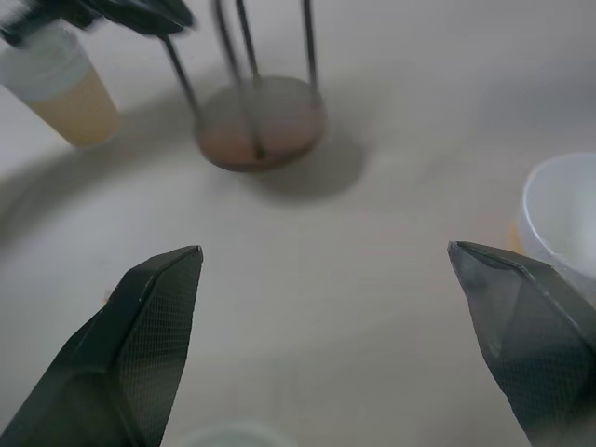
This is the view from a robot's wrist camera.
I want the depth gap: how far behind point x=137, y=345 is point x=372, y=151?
254 millimeters
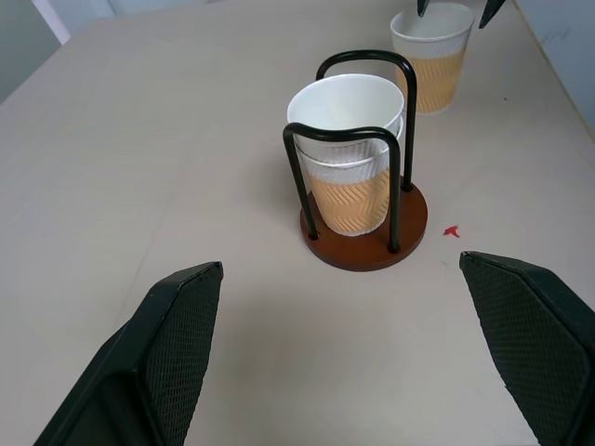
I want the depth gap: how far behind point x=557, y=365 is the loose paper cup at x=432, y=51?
246 millimeters
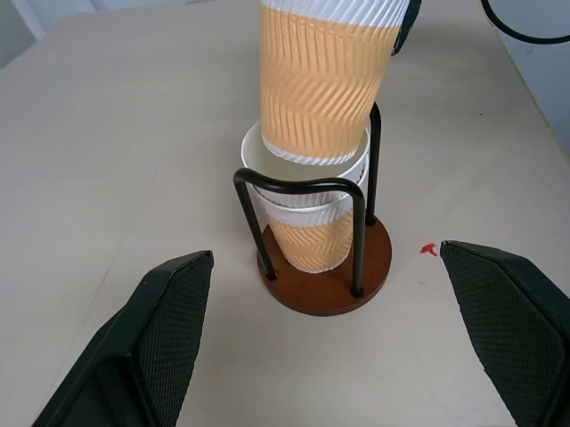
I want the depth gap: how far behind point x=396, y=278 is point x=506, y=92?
101 millimeters
